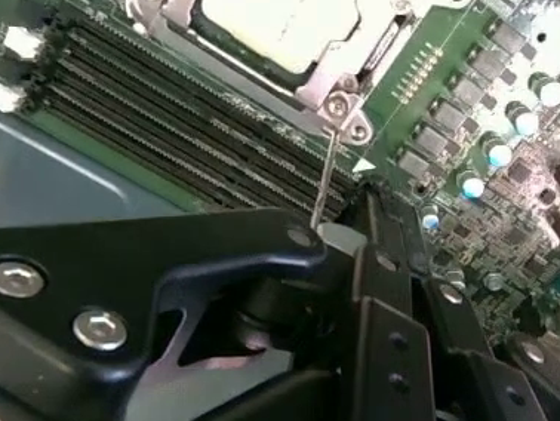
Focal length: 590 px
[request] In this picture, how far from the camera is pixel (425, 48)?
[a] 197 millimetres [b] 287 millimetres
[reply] [a]
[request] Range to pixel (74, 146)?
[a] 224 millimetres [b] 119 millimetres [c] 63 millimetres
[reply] [a]
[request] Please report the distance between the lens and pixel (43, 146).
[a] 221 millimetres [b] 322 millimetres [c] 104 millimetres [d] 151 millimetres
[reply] [a]
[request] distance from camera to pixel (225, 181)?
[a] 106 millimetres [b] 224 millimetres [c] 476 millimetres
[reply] [b]
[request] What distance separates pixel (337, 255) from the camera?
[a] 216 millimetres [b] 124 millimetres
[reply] [b]
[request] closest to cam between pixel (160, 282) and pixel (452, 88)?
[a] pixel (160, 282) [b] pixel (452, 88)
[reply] [a]
